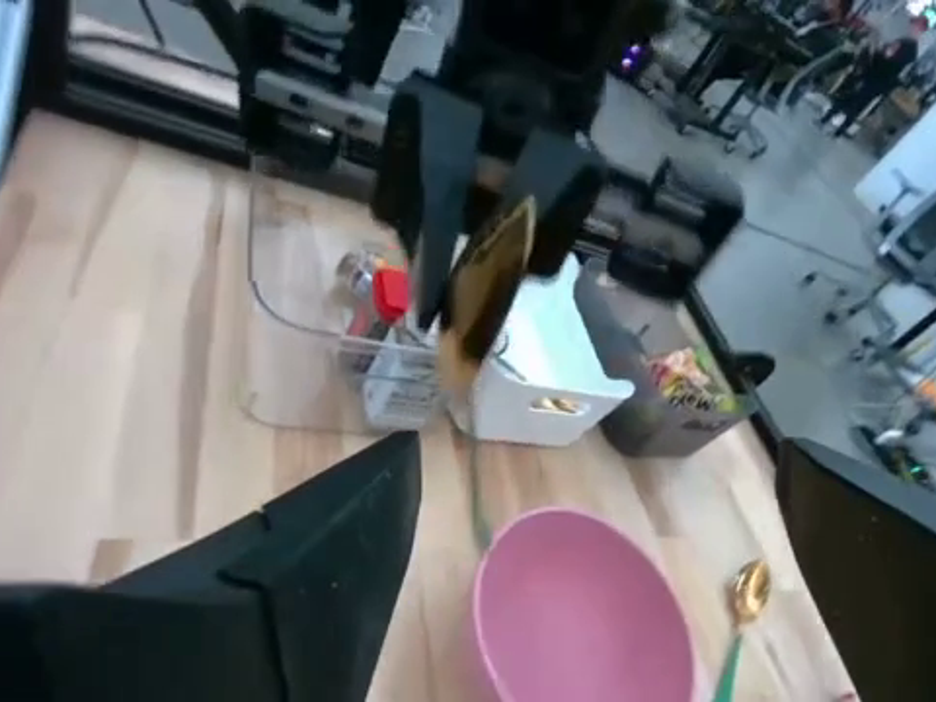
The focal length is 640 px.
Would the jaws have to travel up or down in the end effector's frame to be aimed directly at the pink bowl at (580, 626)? down
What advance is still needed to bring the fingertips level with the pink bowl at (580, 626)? about 0.236 meters
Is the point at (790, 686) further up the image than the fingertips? no
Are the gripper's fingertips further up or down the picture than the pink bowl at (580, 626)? up
